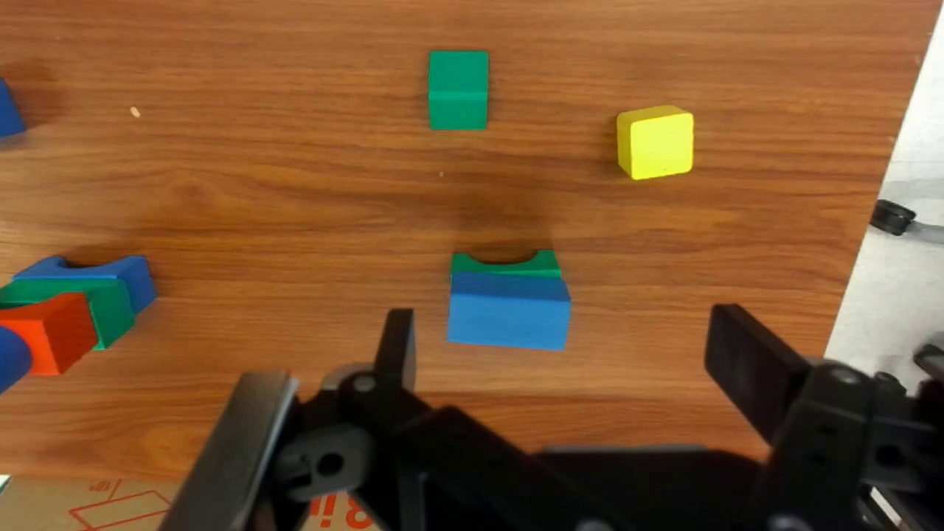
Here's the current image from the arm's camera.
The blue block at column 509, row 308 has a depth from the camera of 10.7 in.
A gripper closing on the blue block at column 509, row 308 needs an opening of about 1.5 in.
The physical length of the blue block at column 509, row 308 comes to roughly 2.4 in.
